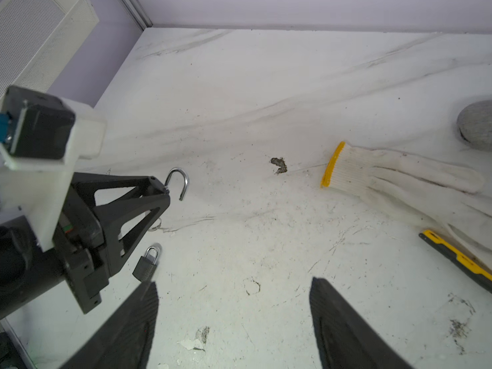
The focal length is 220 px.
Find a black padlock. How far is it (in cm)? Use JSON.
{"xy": [145, 268], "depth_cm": 35.1}
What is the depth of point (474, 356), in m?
0.21
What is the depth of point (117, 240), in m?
0.18
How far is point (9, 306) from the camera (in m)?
0.14
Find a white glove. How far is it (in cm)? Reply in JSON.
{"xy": [408, 185], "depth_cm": 27.0}
